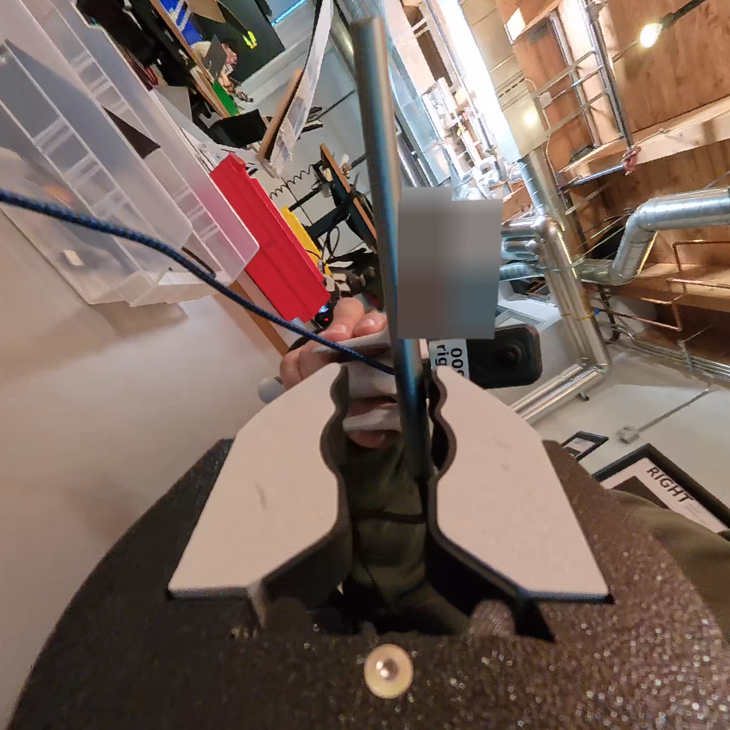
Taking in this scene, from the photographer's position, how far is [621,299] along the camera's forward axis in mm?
4003

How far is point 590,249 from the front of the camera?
3587 mm

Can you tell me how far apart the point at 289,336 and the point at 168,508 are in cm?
68.5

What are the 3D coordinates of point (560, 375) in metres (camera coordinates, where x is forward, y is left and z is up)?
(3.994, -2.067, -0.131)

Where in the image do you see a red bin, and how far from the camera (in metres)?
[273, 249], 0.750 metres

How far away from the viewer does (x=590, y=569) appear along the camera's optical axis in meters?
0.06

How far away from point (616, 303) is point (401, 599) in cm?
460.3

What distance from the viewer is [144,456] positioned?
0.26 meters

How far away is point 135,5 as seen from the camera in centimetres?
279.3

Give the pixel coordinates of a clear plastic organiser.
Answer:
(50,138)

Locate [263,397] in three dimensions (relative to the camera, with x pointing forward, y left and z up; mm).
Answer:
(272, 68, -24)

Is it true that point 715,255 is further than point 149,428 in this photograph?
Yes

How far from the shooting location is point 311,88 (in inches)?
48.39

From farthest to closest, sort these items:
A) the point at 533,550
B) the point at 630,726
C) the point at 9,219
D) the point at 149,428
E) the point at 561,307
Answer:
the point at 561,307
the point at 9,219
the point at 149,428
the point at 533,550
the point at 630,726

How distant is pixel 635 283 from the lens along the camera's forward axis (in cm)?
348.3

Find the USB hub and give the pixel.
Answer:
(374, 138)

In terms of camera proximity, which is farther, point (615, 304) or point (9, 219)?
point (615, 304)

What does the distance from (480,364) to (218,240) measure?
13.97 inches

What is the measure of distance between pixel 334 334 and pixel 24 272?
0.22 meters

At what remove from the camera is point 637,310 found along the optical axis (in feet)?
12.67
